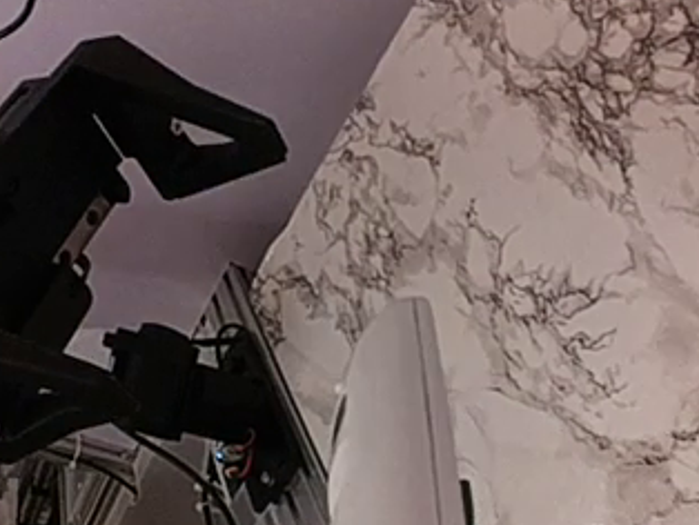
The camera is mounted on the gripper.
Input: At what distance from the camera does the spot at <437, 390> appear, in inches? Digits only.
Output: 5.0
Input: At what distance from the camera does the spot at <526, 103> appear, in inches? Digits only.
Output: 20.0
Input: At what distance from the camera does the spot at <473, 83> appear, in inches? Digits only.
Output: 22.5
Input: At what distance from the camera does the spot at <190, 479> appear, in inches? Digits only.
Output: 29.8
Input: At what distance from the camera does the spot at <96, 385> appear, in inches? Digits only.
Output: 7.3
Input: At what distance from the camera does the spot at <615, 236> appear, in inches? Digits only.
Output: 15.9
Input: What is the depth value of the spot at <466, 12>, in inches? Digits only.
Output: 24.3
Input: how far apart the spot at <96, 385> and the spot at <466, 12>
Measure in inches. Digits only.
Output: 20.4
